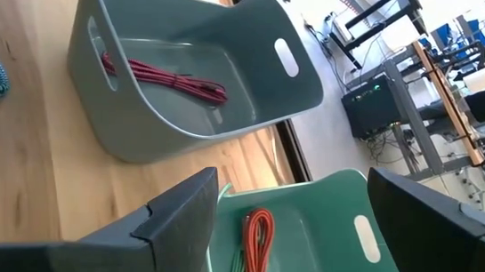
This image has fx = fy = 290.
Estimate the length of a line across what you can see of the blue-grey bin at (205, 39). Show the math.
Real span ~ 27.8 cm
Opposite edges: (73, 81), (283, 11)
Span in pixels = sqrt((283 - 73)**2 + (81 - 11)**2) = 221 px
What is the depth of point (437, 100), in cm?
268.5
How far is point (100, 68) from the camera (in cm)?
22.5
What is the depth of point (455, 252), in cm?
6.4
